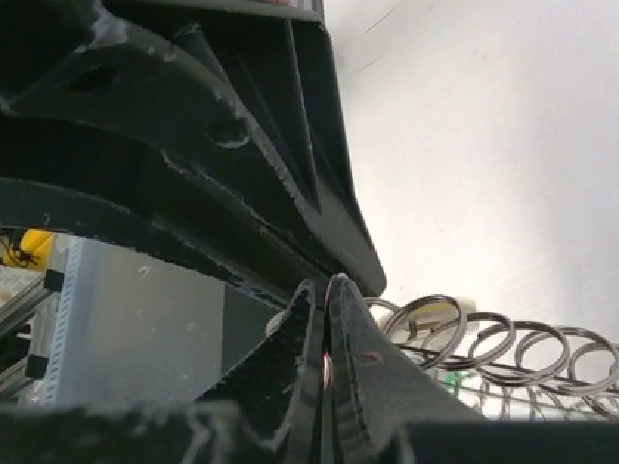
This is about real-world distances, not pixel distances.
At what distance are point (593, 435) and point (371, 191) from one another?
450 mm

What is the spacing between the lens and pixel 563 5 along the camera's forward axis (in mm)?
405

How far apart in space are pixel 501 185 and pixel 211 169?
0.29 metres

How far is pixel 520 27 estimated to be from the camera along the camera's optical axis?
42.6cm

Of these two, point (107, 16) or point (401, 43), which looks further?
point (401, 43)

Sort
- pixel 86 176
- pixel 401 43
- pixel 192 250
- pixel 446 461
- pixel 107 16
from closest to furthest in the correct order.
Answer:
pixel 446 461 → pixel 107 16 → pixel 86 176 → pixel 192 250 → pixel 401 43

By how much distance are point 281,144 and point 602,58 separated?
29.0 centimetres

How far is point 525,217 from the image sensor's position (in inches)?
14.58

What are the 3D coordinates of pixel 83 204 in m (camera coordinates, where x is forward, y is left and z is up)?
(0.131, 0.046, 0.006)

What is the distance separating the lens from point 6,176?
116mm

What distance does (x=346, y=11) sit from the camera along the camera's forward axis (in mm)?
597

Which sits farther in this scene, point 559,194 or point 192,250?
point 559,194

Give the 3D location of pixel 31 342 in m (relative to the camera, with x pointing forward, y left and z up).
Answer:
(0.903, 0.385, -0.153)

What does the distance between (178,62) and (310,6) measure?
1.880 ft

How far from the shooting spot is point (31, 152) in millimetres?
121

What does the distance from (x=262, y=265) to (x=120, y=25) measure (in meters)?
0.08

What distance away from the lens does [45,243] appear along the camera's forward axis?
7.864ft

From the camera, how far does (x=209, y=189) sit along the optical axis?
5.58 inches

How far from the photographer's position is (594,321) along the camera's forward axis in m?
0.32

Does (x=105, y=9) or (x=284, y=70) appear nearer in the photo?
(x=105, y=9)

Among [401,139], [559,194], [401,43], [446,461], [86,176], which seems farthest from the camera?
[401,43]

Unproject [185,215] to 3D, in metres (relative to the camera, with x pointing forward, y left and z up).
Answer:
(0.144, 0.028, 0.004)
